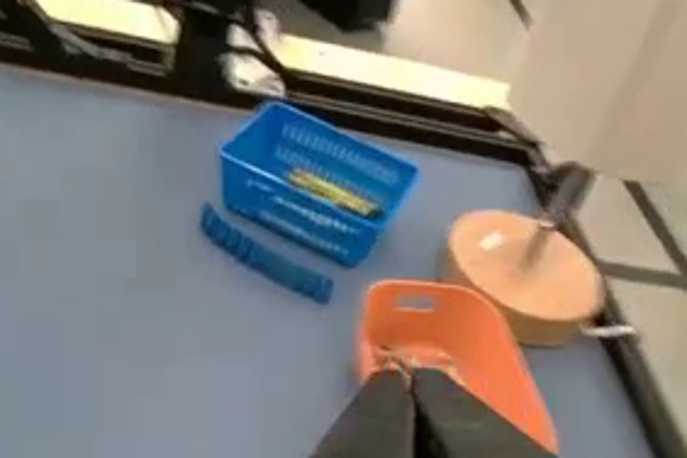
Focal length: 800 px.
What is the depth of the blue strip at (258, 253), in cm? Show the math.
True size ≈ 11.9 cm
Endpoints: (203, 219), (330, 297)
Apparent size = sqrt((330 - 203)^2 + (297 - 219)^2) = 149 px
Distance = focal length * true size / apparent size = 800 * 11.9 / 149 = 63.9 cm
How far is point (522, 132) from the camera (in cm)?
88.9
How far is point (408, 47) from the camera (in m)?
3.112
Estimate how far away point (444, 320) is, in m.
0.595
